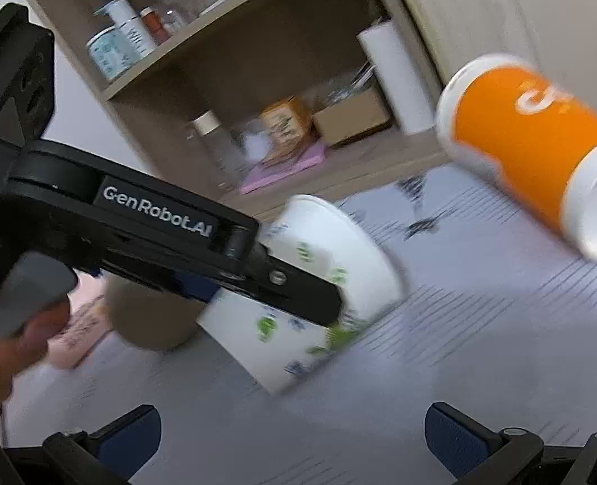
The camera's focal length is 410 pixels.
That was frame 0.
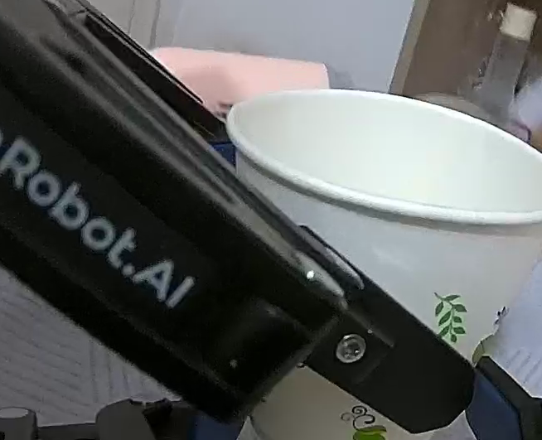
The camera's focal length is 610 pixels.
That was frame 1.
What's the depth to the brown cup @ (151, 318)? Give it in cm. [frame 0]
I'd say 26.8 centimetres.
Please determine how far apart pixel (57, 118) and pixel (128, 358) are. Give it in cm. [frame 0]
I get 106.4 centimetres.
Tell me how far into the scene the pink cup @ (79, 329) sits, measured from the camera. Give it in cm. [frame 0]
Close to 34.2 centimetres.
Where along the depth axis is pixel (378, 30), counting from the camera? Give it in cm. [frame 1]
Approximately 107.5 centimetres.
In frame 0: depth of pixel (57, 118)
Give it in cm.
I'd say 106.4 centimetres.
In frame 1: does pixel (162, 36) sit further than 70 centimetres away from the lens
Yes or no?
yes
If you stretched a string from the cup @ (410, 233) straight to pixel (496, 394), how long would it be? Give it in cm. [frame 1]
~3.5 centimetres
